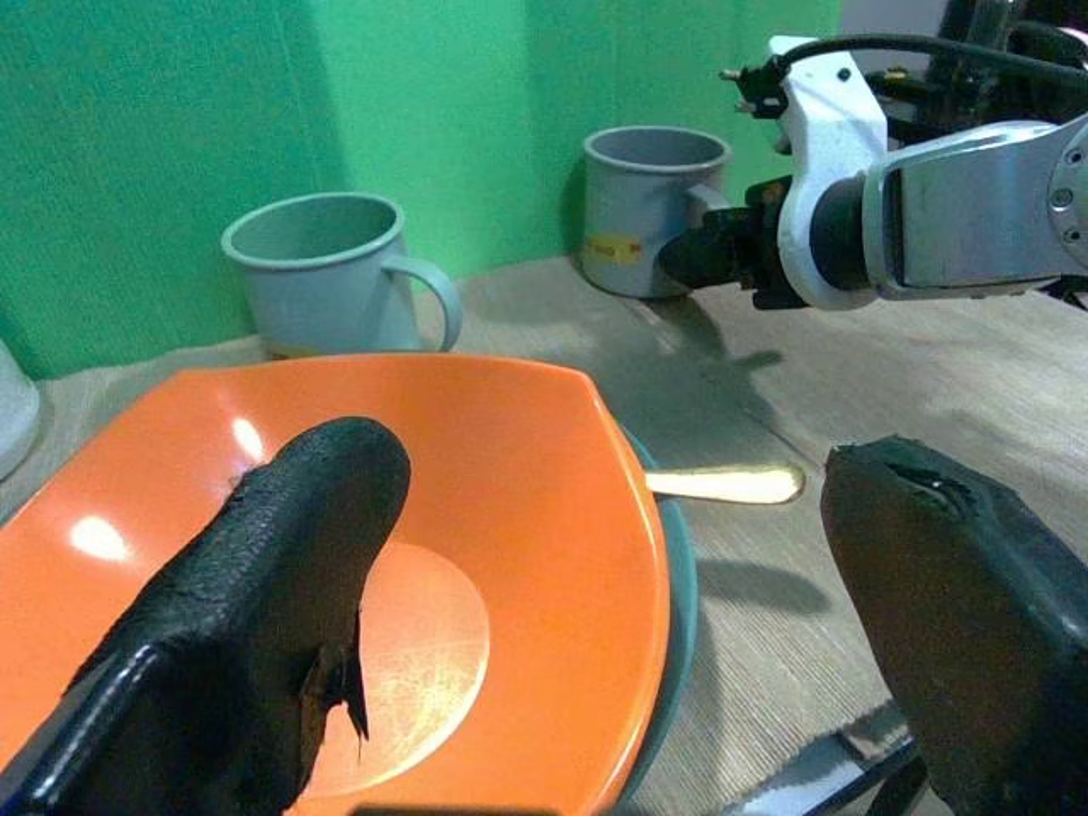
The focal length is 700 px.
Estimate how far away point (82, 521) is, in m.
0.213
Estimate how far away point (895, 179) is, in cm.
24.5
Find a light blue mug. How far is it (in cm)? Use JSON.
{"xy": [327, 267], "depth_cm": 29.7}
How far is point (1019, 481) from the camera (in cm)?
29.7
